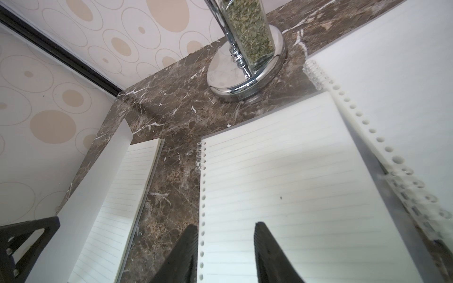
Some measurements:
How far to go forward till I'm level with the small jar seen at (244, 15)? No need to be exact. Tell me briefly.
161 mm in the pointing direction.
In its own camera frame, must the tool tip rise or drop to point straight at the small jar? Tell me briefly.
It's up.
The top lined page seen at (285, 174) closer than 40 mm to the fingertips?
No.
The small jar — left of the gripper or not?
No.
